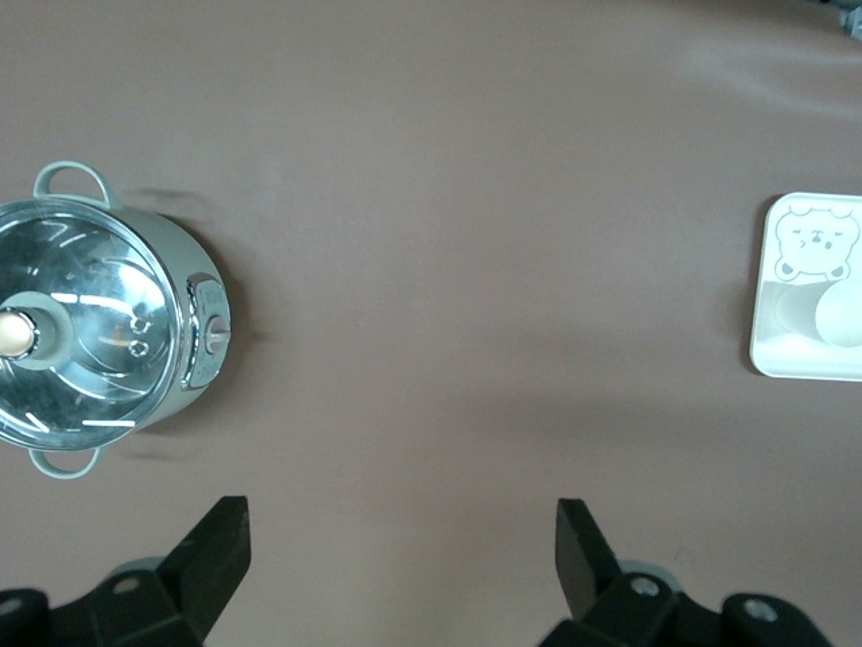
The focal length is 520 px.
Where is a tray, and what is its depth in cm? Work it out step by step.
Location: (806, 353)
Edges: (805, 193), (805, 379)
Size in pixels = 379 - 193 = 186 px
Real size ~ 22.5 cm
Depth = focal length * real size / size in pixels = 520 * 22.5 / 186 = 62.9 cm
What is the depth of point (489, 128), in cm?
60.6
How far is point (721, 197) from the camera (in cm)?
61.9
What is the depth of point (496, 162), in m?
0.610
